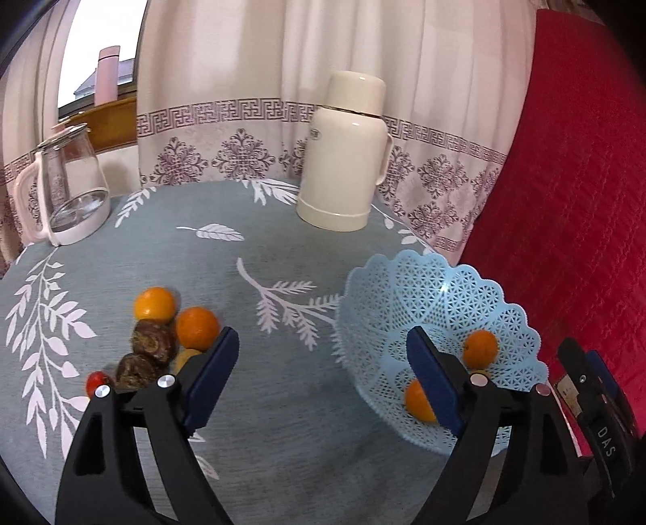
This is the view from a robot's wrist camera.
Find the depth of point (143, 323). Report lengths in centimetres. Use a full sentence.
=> Seen from the camera, point (143, 323) lies at a depth of 16.5 cm.
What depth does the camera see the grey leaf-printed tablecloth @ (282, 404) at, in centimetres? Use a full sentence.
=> The distance from the camera to the grey leaf-printed tablecloth @ (282, 404) comes out to 16.5 cm.
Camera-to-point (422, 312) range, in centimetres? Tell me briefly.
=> The distance from the camera to point (422, 312) is 25.7 cm.
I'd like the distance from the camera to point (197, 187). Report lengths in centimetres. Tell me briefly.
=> The photo places point (197, 187) at a depth of 43.8 cm.
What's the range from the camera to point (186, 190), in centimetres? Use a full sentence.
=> In this image, the depth of point (186, 190) is roughly 42.6 cm.
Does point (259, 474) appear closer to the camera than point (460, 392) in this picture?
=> No
